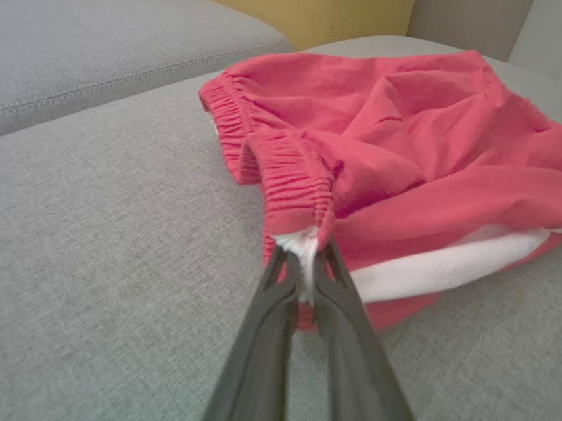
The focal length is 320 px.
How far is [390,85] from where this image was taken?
223mm

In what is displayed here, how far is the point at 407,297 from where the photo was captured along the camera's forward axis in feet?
0.458

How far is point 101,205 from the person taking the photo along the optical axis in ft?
0.597

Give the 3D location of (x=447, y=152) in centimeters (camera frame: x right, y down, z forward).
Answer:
(10.8, -3.8, 20.0)

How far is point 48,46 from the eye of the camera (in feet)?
1.468

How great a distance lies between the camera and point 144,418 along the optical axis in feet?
0.357

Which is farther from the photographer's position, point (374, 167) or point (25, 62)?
point (25, 62)

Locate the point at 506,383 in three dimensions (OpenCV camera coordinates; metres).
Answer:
(0.092, 0.071, 0.121)

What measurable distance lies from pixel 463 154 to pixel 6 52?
1.842 feet

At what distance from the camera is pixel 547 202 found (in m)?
0.165

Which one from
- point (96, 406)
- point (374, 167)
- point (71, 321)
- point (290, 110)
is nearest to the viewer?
point (96, 406)

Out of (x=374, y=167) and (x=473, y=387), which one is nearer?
(x=473, y=387)

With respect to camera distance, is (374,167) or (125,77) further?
(125,77)

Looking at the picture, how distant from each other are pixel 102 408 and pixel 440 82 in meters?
0.274

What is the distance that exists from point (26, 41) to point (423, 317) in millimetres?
599

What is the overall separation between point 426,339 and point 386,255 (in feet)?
0.132

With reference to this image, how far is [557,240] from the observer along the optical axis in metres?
0.177

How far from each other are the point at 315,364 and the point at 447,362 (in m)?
0.056

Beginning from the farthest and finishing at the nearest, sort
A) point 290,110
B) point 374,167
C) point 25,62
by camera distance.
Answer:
1. point 25,62
2. point 290,110
3. point 374,167

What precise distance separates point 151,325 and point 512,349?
0.155 metres

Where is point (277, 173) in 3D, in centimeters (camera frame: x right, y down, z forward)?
(-0.1, -1.4, 12.5)

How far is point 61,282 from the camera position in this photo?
0.478 ft

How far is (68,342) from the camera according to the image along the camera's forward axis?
4.98 inches
